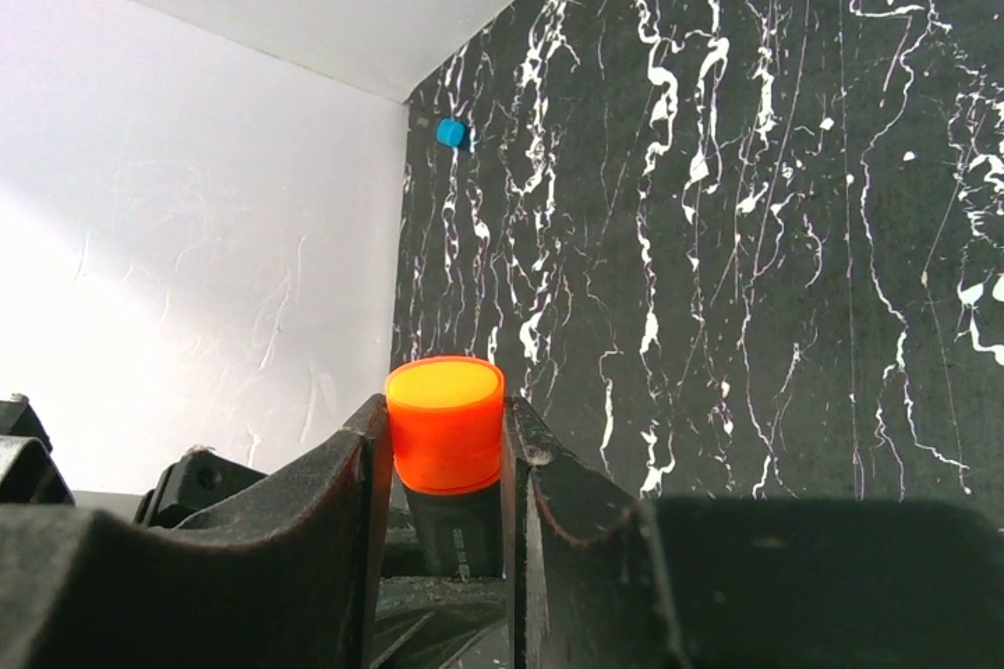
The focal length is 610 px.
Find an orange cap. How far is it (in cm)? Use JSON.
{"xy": [445, 389], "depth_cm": 14.7}
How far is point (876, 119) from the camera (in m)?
0.30
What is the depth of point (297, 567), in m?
0.07
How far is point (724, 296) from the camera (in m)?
0.36
